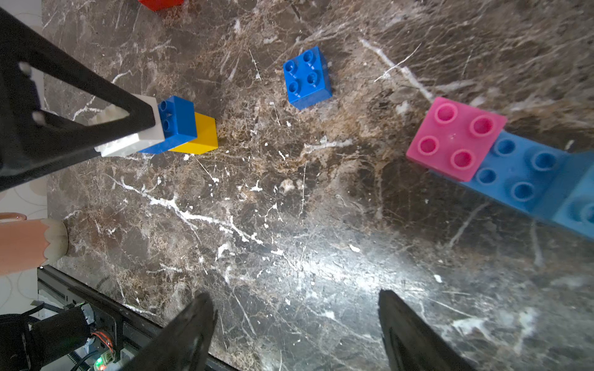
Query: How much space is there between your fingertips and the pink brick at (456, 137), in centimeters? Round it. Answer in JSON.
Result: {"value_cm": 11}
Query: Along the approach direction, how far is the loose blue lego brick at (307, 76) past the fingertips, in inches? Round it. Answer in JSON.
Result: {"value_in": 4}
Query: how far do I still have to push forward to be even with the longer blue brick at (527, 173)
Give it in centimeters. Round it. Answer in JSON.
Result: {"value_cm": 4}
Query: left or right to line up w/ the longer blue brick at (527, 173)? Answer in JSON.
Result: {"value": "right"}
